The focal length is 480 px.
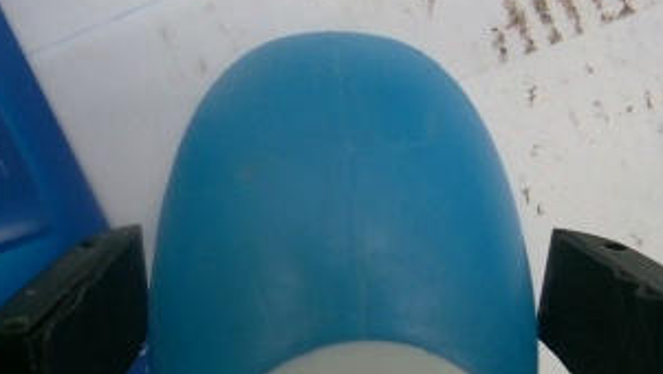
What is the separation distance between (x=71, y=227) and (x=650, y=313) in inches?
7.03

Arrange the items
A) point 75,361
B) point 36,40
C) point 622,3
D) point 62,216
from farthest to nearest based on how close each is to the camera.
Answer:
point 622,3, point 36,40, point 62,216, point 75,361

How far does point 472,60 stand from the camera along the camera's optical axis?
21.9cm

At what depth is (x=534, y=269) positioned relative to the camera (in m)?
0.24

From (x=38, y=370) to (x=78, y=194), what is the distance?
0.15m

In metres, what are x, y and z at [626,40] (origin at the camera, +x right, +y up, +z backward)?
(0.129, 0.064, -0.224)

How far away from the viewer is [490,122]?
0.22m

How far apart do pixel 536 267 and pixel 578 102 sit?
78mm

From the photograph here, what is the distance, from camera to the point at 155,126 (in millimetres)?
208

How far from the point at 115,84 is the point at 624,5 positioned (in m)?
0.22

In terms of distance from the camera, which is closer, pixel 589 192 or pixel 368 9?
pixel 368 9

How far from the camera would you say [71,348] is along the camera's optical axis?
0.07 meters

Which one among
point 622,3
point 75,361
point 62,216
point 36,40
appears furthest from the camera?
point 622,3

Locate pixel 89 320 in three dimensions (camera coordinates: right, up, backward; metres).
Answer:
(-0.039, -0.021, -0.072)

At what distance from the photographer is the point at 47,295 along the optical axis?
67 mm

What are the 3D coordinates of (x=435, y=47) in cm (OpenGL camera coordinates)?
(4.4, 6.0, -21.6)

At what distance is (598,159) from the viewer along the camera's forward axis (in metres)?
0.23

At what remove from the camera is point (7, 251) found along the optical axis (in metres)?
0.14

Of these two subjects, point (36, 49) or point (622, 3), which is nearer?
point (36, 49)

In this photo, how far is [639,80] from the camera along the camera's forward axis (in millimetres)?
227

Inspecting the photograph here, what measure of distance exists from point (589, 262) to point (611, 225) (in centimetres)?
17.4

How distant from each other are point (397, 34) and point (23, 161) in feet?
0.52

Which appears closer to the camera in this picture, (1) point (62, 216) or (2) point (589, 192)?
(1) point (62, 216)
